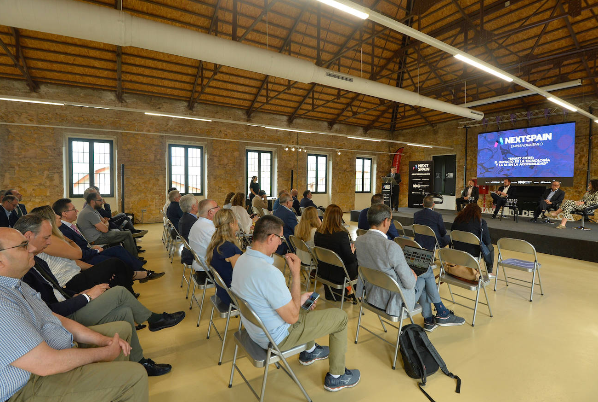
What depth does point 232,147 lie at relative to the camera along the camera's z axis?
486 inches

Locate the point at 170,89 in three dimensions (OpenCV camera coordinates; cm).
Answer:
(-467, -405, 1032)

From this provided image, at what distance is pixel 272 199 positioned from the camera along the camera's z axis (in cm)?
1244

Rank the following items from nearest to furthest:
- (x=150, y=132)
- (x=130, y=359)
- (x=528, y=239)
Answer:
(x=130, y=359)
(x=528, y=239)
(x=150, y=132)

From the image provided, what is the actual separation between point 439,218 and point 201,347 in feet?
12.3

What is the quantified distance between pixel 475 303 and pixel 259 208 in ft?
16.8

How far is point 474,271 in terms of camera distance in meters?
3.25

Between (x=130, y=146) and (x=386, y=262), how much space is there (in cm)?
1075

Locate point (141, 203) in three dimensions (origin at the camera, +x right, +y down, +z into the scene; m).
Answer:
(-5.94, 0.10, 10.67)

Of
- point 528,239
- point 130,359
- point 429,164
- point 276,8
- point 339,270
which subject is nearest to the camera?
point 130,359

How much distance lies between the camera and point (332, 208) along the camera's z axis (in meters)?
3.52

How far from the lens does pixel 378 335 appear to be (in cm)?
296

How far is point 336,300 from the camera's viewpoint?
390 centimetres

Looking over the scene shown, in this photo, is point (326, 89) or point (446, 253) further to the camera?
point (326, 89)

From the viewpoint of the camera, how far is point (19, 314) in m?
1.24

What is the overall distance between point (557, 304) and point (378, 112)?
510 inches

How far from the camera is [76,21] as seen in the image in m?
4.06

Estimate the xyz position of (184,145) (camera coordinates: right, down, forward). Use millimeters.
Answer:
(-4703, -2255, 11609)

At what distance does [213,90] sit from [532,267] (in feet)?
35.0

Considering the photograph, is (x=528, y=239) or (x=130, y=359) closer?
(x=130, y=359)

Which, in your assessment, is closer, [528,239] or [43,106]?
[528,239]

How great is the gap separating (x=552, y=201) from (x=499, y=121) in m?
5.49

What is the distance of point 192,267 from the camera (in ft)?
12.0
